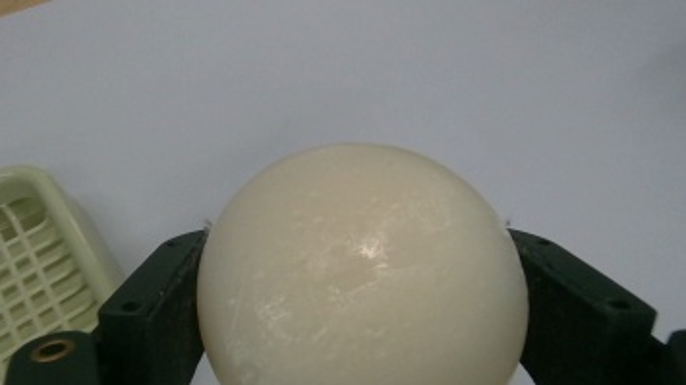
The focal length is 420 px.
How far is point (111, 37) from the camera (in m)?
0.279
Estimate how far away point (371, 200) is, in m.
0.078
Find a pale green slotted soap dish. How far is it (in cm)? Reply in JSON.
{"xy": [12, 275], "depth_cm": 17.8}
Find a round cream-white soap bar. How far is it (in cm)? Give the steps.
Position in the image: (364, 298)
Edge pixels: (198, 303), (526, 303)
Size in the image = 526 - 198 = 328 px
Actual size ≈ 6.1 cm
Depth = focal length * actual size / size in the image = 420 * 6.1 / 328 = 7.8 cm
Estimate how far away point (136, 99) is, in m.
0.251
